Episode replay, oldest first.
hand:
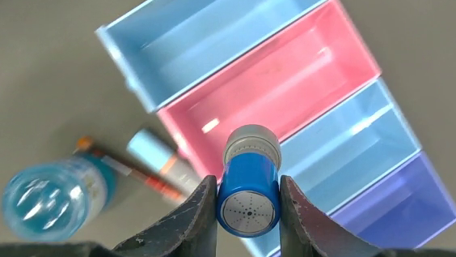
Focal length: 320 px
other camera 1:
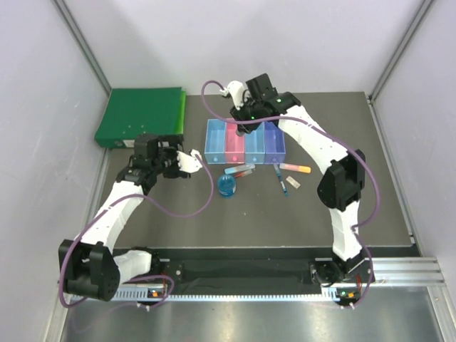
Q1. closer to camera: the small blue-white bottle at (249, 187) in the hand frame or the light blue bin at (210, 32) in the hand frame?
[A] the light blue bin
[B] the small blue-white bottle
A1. [B] the small blue-white bottle

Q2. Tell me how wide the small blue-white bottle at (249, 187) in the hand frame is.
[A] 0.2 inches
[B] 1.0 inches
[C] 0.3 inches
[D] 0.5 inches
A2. [B] 1.0 inches

